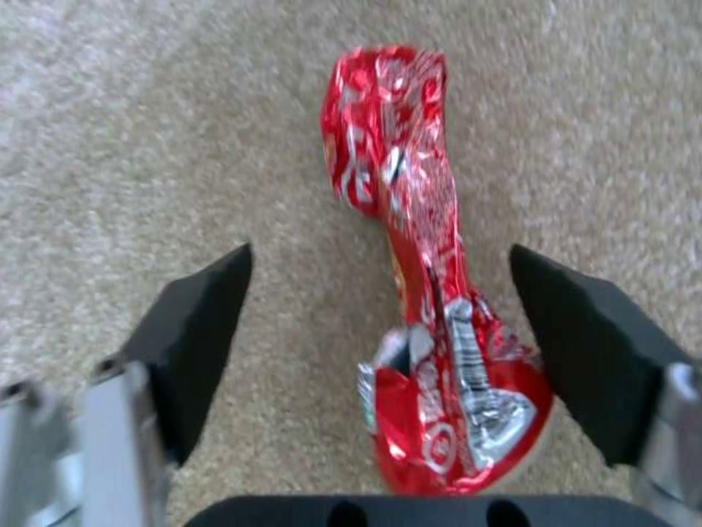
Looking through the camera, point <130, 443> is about 61 mm away.
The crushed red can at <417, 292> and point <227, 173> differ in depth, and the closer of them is the crushed red can at <417, 292>.
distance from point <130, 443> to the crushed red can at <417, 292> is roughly 80 mm
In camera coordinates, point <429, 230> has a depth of 112 mm.
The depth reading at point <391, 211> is 120 mm.
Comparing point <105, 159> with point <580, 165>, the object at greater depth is point <105, 159>.
